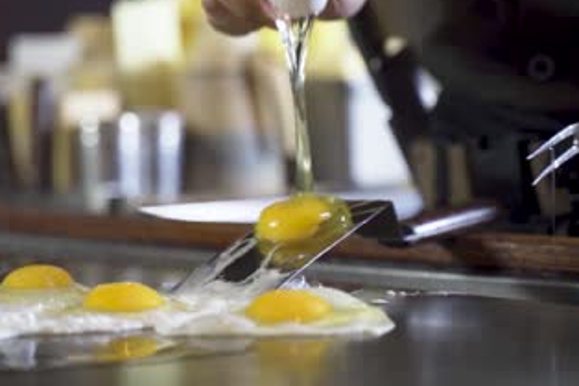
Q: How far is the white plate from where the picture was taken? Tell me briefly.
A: The white plate lies at roughly 1.74m from the camera.
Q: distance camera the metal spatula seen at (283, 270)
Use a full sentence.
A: The camera's distance to the metal spatula seen at (283, 270) comes out to 1.54m.
